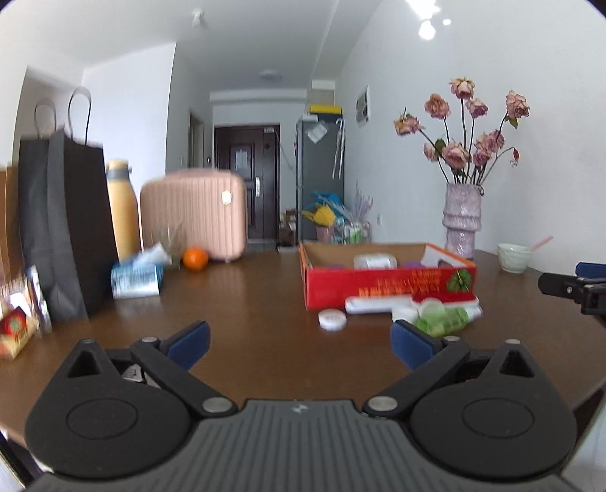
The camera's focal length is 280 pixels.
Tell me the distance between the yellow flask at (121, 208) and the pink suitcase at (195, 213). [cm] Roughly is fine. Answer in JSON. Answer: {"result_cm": 24}
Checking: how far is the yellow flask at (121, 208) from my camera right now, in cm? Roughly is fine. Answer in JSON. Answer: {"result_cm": 70}
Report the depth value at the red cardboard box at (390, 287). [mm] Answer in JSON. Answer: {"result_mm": 452}
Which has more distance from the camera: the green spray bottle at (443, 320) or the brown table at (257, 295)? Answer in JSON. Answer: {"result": "brown table"}
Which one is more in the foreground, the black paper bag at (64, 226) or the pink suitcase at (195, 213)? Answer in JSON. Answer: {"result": "black paper bag"}
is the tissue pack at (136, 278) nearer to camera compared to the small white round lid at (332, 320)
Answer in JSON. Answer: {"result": false}
